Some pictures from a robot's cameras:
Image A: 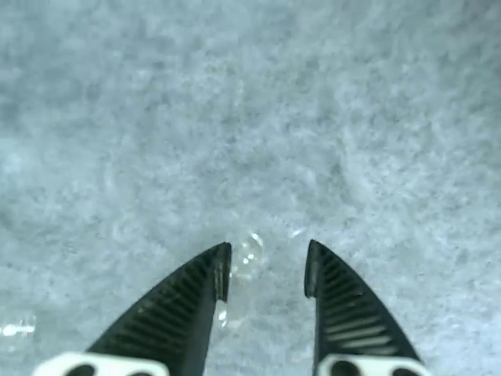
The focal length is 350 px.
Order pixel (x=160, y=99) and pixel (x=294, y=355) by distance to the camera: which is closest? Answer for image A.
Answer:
pixel (x=160, y=99)
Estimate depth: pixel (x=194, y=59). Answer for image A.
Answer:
5 inches
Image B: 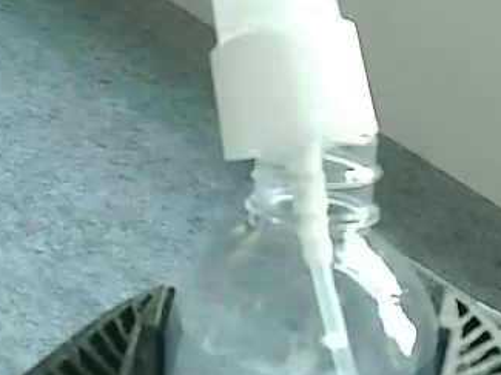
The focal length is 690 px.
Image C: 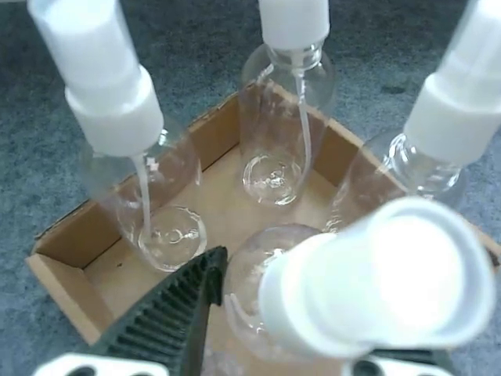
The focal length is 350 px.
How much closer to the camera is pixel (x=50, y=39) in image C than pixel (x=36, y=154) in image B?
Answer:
11 inches
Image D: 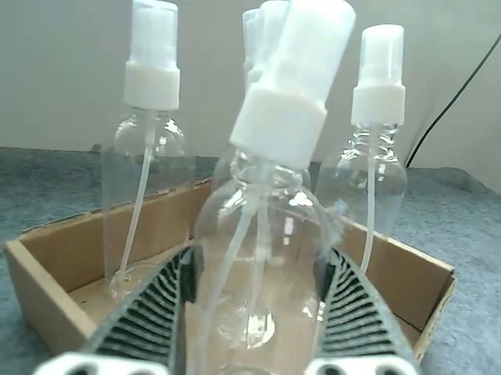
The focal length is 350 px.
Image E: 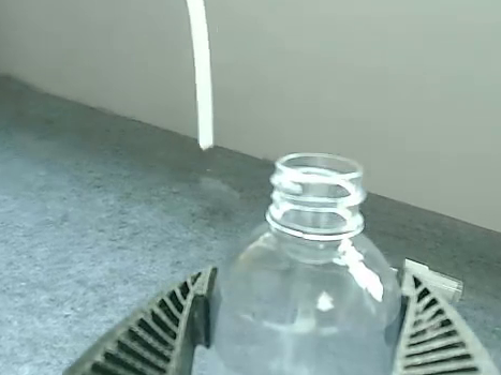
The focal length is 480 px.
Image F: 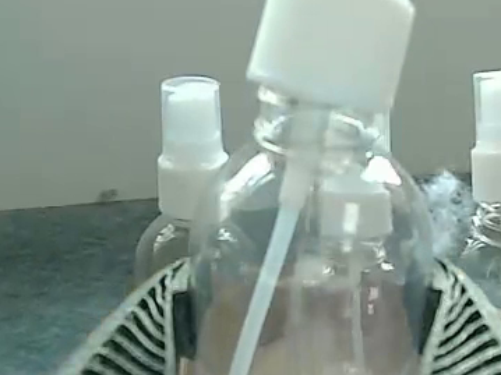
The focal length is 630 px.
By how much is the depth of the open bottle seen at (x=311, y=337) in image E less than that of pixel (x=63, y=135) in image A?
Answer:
1 inch
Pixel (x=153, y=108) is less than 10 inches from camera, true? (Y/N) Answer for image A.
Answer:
Y
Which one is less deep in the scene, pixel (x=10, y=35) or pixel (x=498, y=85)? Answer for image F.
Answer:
pixel (x=498, y=85)
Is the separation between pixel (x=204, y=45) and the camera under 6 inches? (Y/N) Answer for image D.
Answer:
N
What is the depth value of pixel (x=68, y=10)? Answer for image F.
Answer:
15 inches
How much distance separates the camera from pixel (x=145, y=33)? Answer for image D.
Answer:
5 inches
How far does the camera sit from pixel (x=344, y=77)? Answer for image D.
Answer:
16 inches
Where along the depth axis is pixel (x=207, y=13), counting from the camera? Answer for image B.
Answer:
23 inches
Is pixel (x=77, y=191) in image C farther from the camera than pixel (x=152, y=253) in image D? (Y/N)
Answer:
Y
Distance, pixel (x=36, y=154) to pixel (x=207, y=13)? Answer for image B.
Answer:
11 inches
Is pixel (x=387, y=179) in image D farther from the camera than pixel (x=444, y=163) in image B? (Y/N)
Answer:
N
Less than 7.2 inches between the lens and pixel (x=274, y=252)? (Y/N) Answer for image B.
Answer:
Y
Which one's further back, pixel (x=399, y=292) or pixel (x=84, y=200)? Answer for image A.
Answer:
pixel (x=399, y=292)
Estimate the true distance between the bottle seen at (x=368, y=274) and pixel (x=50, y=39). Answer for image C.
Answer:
3 inches
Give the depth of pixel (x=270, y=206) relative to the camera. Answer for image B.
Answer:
4 inches
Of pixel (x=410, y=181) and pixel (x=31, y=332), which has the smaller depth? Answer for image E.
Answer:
pixel (x=31, y=332)
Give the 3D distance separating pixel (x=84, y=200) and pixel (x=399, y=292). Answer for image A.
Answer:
6 inches
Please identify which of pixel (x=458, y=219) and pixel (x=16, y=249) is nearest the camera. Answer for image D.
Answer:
pixel (x=16, y=249)
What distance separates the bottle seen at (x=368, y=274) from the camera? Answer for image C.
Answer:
2 inches
